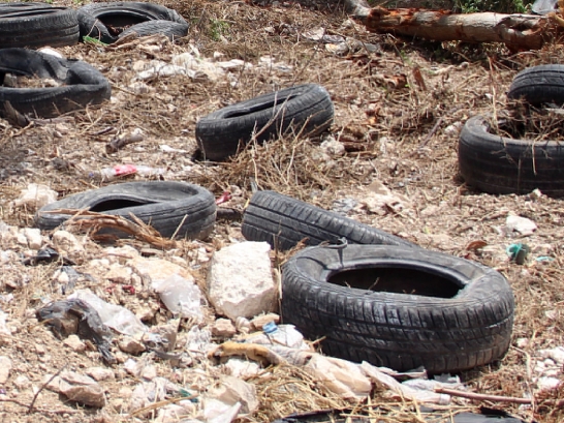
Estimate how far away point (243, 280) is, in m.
4.33
